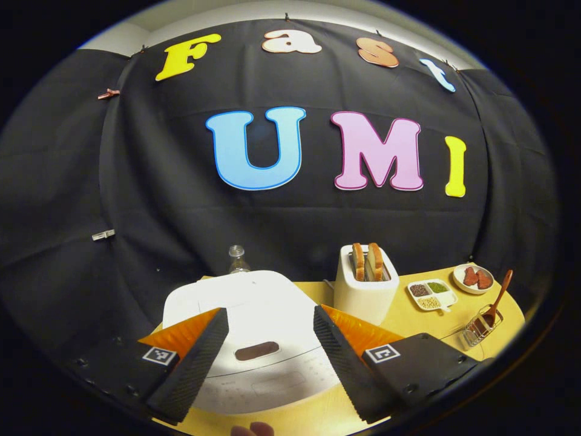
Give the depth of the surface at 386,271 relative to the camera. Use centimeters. 38.4cm
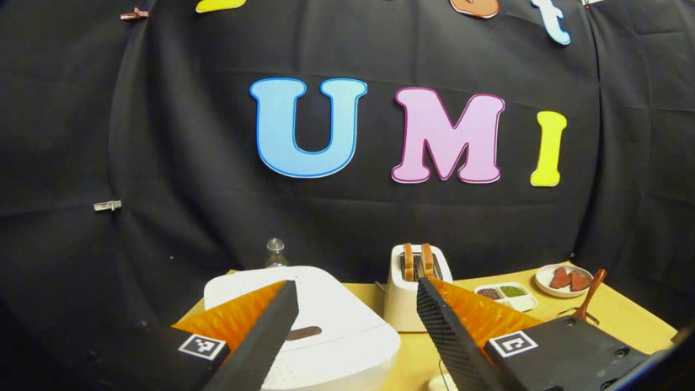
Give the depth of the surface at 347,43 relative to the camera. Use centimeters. 66.5cm
